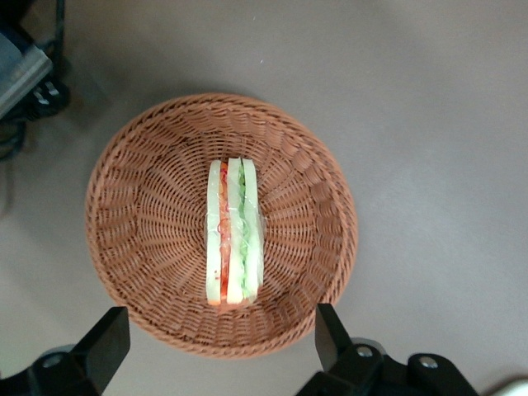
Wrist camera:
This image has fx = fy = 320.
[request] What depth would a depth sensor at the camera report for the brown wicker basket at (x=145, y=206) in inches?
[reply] 14.8
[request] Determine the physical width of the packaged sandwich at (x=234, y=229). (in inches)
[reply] 2.1
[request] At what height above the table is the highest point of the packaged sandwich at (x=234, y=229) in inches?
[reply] 5.0
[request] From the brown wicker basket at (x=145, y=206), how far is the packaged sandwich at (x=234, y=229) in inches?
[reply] 5.6
